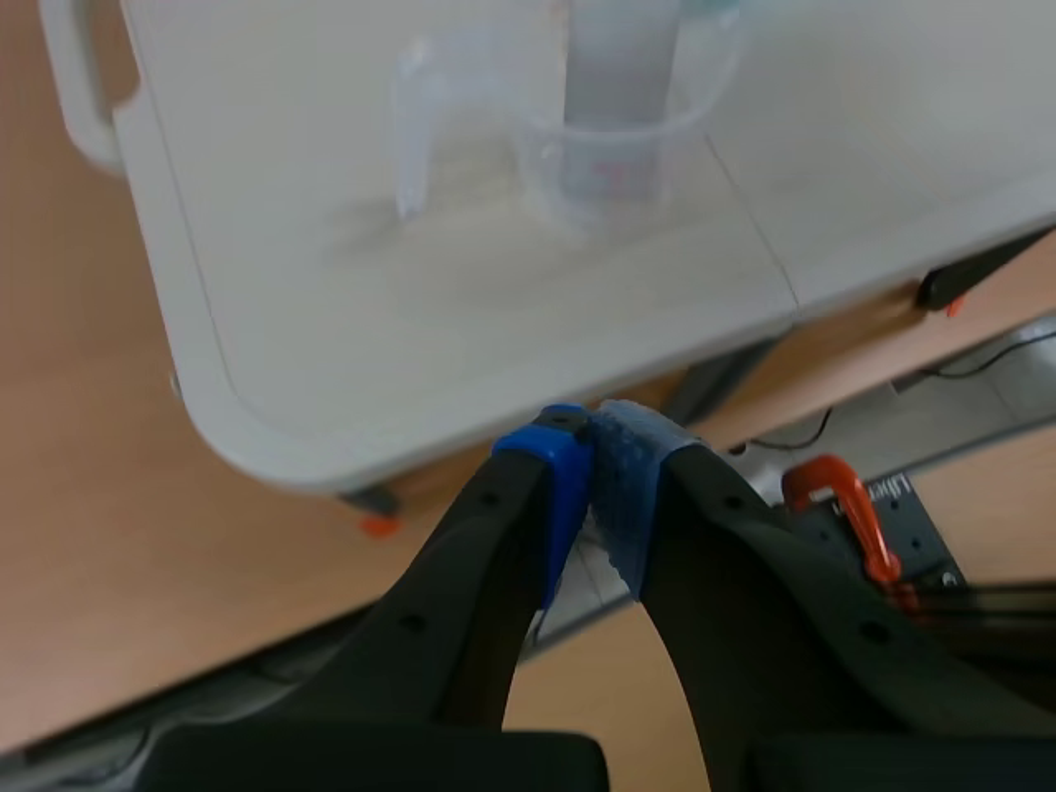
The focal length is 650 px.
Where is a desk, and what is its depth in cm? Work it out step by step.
Position in the image: (332, 330)
Endpoints: (147, 246), (989, 246)
Span in the image = 989 - 147 = 842 px
Physical span: about 41.9 cm
Depth = focal length * physical span / span in the image = 650 * 41.9 / 842 = 32.3 cm
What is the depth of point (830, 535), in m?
0.46
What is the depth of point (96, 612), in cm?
46.6
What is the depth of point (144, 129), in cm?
32.3
